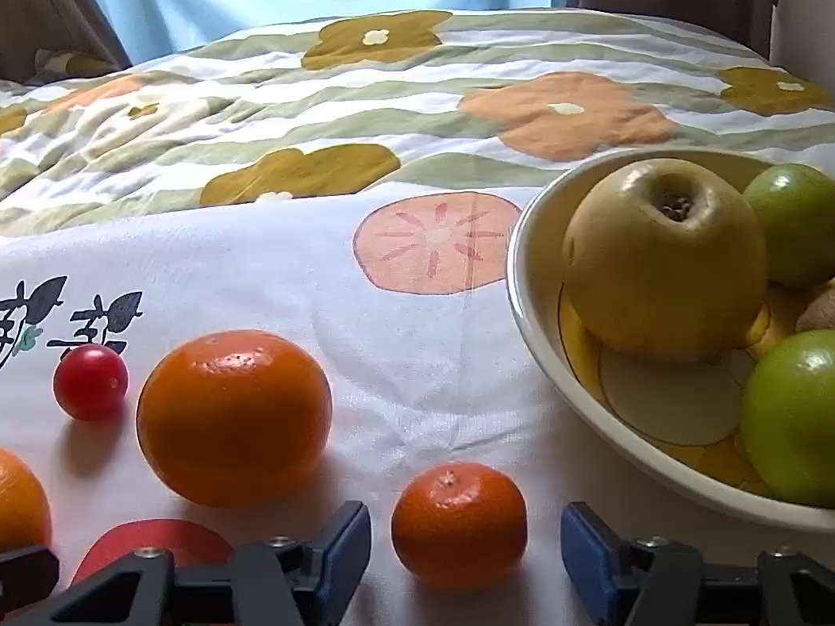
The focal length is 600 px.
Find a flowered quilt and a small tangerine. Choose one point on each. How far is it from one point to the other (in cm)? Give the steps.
Flowered quilt: pixel (295, 94), depth ≈ 85.4 cm
Small tangerine: pixel (459, 526), depth ≈ 13.4 cm
Offset in the image plane ≈ 55.4 cm
Depth offset = 85.4 − 13.4 = 72.0 cm
Total distance = √(offset in the image plane² + depth offset²) = √(55.4² + 72.0²) = 90.8 cm
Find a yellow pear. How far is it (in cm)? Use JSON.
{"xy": [664, 254], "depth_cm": 16.8}
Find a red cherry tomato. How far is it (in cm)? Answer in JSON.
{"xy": [90, 381], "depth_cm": 19.5}
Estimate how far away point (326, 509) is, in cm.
17.9
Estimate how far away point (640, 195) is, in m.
0.173
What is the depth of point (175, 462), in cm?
15.6
